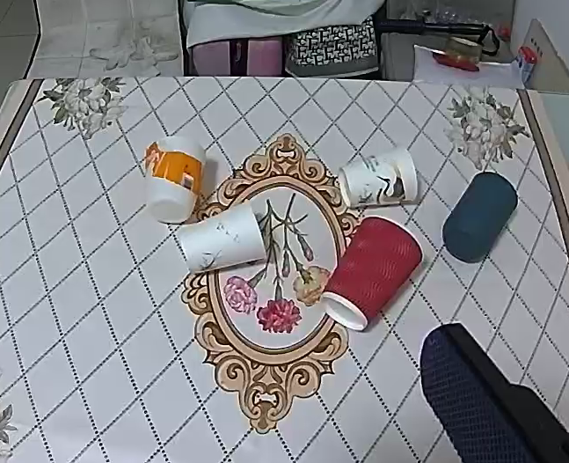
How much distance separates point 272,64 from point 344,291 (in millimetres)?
880

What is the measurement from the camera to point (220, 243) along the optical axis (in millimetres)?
567

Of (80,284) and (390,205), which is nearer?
(80,284)

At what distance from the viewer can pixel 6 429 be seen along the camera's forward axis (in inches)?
18.96

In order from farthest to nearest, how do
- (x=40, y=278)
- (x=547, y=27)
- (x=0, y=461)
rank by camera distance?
1. (x=547, y=27)
2. (x=40, y=278)
3. (x=0, y=461)

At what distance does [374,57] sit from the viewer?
51.13 inches

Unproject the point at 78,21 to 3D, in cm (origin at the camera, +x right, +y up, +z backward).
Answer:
(-52.6, 54.1, -124.2)

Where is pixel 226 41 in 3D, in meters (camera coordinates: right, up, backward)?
(-0.131, 0.447, -1.211)

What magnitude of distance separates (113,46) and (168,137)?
27.52 inches

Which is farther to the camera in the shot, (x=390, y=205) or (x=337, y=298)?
(x=390, y=205)

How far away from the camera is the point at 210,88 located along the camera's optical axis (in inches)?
30.20

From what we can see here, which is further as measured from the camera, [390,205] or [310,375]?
[390,205]

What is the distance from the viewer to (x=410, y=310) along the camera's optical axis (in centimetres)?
59.5

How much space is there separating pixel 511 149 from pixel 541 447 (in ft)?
2.408

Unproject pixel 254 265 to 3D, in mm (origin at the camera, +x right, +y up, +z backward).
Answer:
(-34, -39, -616)

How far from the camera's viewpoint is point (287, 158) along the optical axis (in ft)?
2.313

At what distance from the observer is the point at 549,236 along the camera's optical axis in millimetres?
654

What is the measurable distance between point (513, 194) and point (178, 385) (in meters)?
0.442

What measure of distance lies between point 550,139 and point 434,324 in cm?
37.3

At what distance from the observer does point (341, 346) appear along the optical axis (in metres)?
0.570

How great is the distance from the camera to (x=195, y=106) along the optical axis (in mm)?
745

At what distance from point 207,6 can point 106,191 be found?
745 mm

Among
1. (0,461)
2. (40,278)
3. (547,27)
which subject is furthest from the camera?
(547,27)
